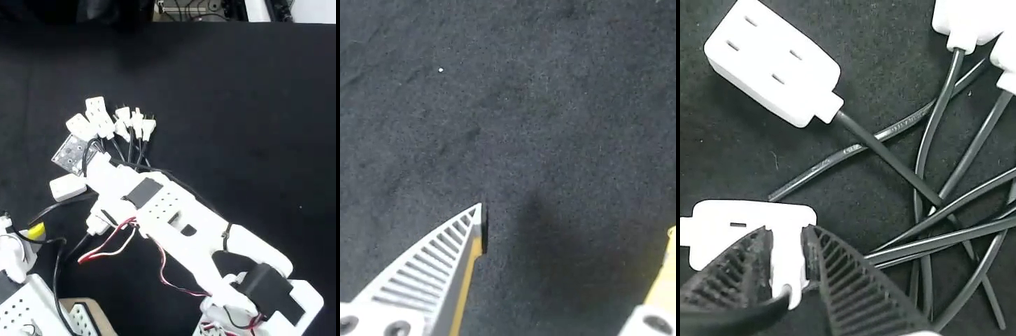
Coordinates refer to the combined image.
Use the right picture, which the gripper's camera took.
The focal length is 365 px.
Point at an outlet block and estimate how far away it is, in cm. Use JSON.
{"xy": [773, 72], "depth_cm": 14.5}
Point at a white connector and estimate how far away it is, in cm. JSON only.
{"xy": [745, 226], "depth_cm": 14.6}
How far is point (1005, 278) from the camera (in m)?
0.176
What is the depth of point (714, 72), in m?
0.163
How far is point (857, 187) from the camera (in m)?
0.169
